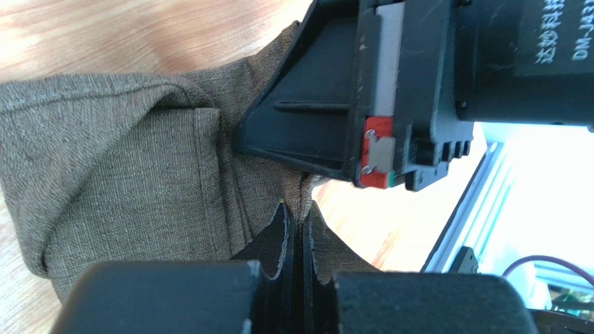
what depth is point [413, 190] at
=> 0.090 metres
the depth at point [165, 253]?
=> 0.149 metres
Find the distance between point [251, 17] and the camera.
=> 0.194 metres
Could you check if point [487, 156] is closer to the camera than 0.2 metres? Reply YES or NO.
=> NO
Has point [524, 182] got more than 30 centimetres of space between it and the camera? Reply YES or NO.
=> YES
